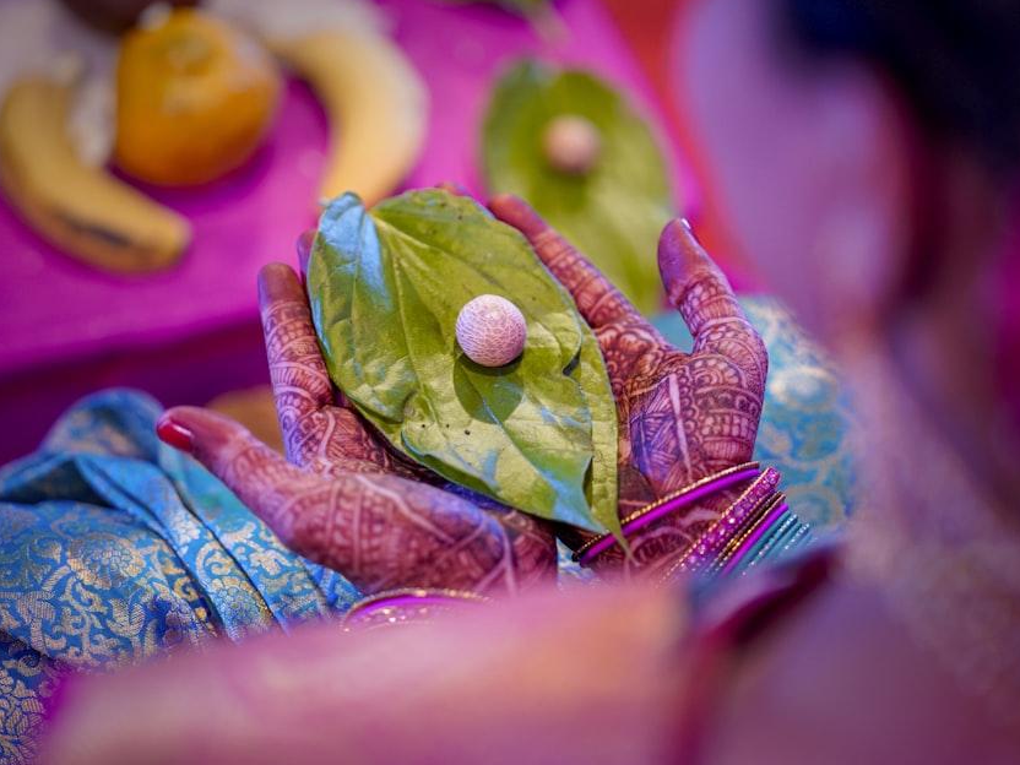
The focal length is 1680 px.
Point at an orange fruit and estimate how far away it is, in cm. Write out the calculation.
Position in the image: (190, 98)
Edge pixels: (148, 180), (228, 23)
Size in pixels = √((228 - 148)² + (180 - 23)²) = 176 px
Actual size ≈ 8.6 cm
Distance from the camera = focal length × actual size / size in pixels = 1680 × 8.6 / 176 = 82.1 cm
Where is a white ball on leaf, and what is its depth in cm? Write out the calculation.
Position in the image: (490, 330)
Edge pixels: (470, 300), (513, 359)
Size in pixels = √((513 - 470)² + (359 - 300)²) = 73 px
Actual size ≈ 2.4 cm
Distance from the camera = focal length × actual size / size in pixels = 1680 × 2.4 / 73 = 55.2 cm
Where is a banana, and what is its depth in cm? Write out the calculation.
Position in the image: (76, 185)
Edge pixels: (0, 104), (155, 269)
Size in pixels = √((155 - 0)² + (269 - 104)²) = 226 px
Actual size ≈ 10.9 cm
Distance from the camera = focal length × actual size / size in pixels = 1680 × 10.9 / 226 = 81.0 cm
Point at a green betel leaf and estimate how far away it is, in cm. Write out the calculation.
Position in the image: (434, 379)
Edge pixels: (329, 205), (616, 521)
Size in pixels = √((616 - 329)² + (521 - 205)²) = 427 px
Actual size ≈ 14.1 cm
Distance from the camera = focal length × actual size / size in pixels = 1680 × 14.1 / 427 = 55.5 cm
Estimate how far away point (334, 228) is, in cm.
57.0
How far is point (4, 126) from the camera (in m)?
0.824
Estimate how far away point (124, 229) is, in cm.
79.8
